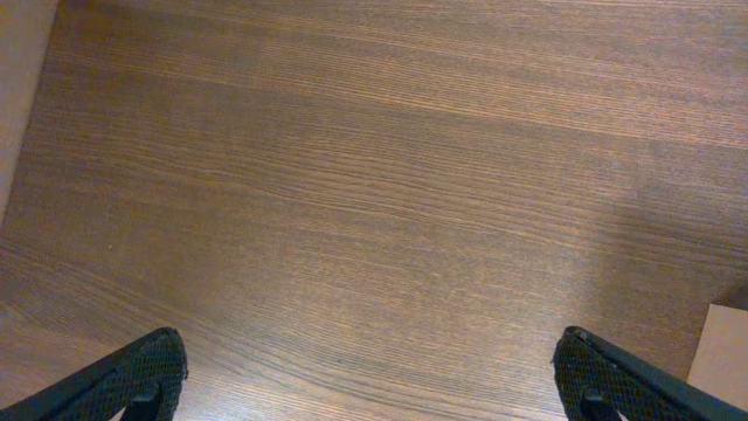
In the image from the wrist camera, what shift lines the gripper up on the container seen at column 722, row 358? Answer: 26.6cm right; 15.5cm down
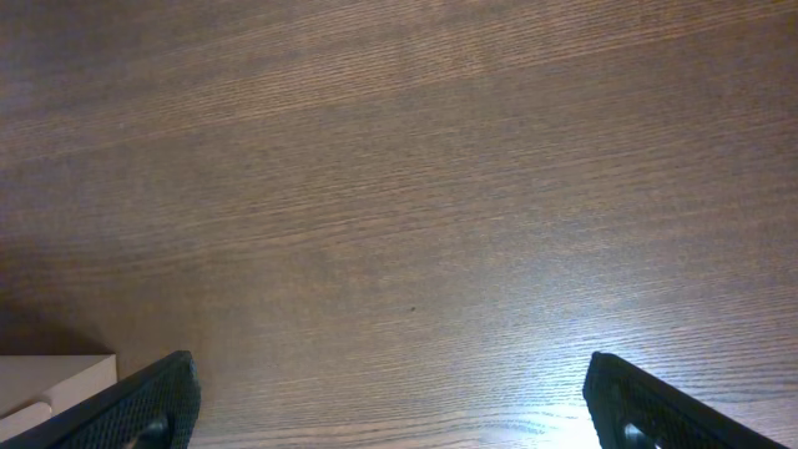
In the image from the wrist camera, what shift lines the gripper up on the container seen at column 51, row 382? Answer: 22.7cm left; 13.4cm down
